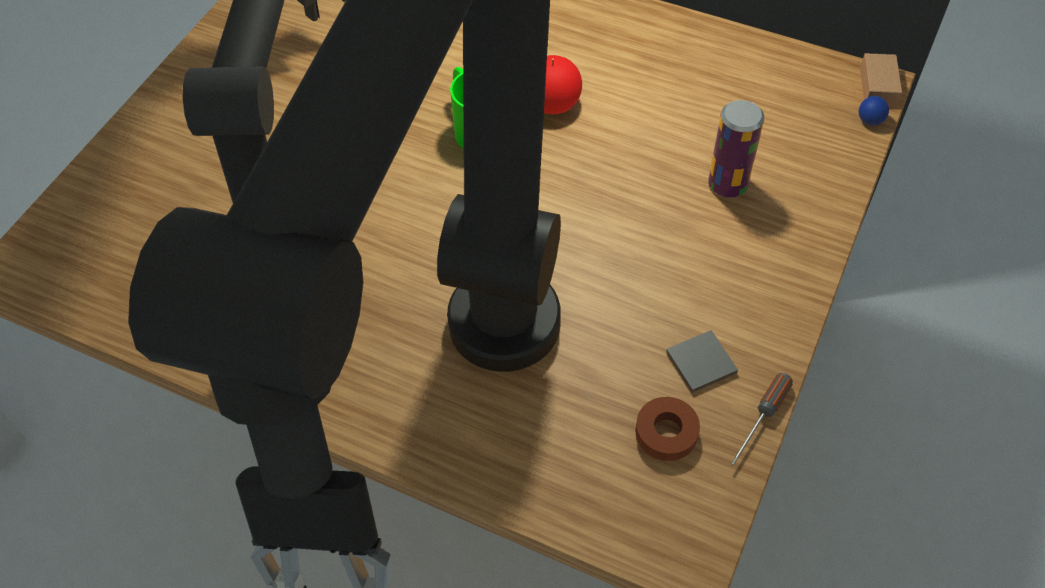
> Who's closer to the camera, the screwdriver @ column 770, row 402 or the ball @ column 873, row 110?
The screwdriver is the nearer one.
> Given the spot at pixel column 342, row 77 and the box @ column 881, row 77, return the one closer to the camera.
Closer: the spot at pixel column 342, row 77
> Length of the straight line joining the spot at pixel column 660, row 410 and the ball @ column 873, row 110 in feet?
approx 1.8 ft
